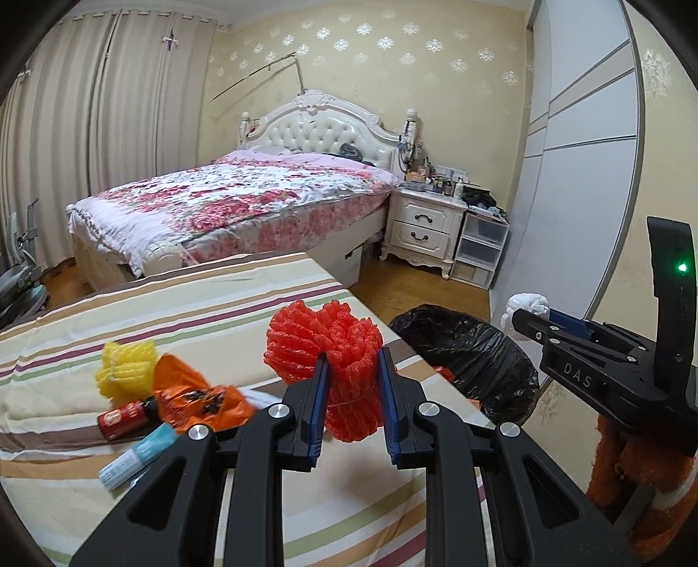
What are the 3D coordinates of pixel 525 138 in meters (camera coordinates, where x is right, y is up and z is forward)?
(1.295, 1.166, 1.447)

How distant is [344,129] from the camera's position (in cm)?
200.4

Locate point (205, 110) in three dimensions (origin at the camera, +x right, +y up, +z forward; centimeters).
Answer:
(-176.9, 220.1, 228.8)

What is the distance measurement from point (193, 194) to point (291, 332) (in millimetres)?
990

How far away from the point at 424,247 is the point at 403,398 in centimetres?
185.3

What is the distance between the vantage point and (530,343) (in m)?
0.74

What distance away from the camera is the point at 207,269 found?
39.0 cm

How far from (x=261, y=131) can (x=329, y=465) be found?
116.50 inches

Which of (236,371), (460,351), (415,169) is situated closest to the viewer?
(236,371)

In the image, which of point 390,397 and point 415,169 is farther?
point 415,169

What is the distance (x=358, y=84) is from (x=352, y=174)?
3.880 feet

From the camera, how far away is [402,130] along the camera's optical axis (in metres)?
1.89

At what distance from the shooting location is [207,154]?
2614mm

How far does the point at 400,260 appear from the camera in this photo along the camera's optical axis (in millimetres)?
2071

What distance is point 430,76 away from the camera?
160.0 cm

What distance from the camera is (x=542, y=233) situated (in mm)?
874

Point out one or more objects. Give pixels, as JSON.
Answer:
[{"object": "red foam net", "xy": [327, 349]}]

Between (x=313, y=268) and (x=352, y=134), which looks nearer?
(x=313, y=268)
